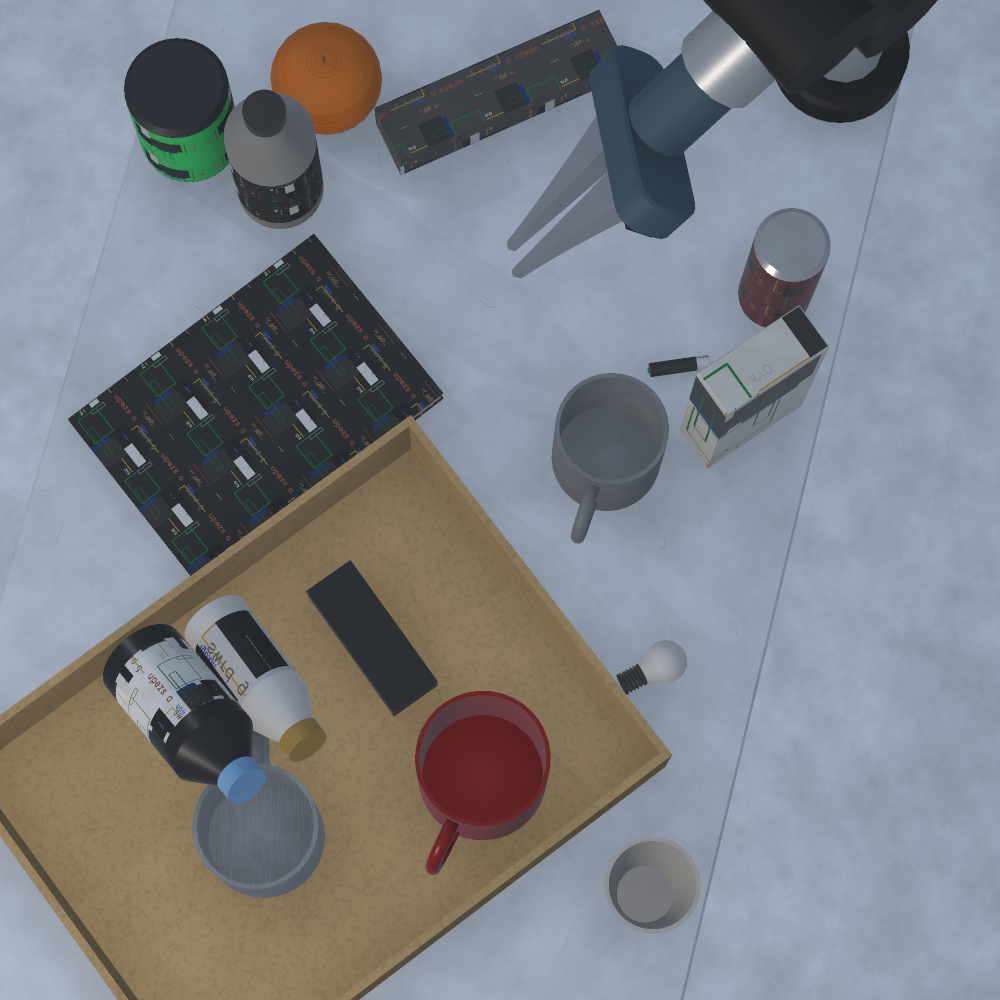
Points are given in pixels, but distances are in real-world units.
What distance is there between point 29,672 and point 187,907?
204mm

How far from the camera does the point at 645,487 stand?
206.8 centimetres

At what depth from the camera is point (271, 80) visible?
2.118m

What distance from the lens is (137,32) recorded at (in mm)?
2832

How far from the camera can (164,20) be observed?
2.834m

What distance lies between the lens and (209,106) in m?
2.046

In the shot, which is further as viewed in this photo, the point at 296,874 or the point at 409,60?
the point at 409,60

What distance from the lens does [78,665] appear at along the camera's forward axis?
78.75 inches

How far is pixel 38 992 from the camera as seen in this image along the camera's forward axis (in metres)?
2.029

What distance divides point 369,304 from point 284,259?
0.071 m

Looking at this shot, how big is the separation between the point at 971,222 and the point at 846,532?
1.085ft

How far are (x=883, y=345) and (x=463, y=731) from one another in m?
0.872

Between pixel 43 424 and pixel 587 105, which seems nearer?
pixel 587 105

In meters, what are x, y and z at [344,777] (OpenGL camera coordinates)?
(-0.110, -0.197, -2.058)

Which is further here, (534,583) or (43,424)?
(43,424)

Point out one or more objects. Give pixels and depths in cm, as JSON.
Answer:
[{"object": "book", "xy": [254, 404], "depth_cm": 209.8}, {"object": "bottle", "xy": [274, 159], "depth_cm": 201.2}]

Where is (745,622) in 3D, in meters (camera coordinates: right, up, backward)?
(0.177, -0.088, -2.086)

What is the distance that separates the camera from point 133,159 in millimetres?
2152
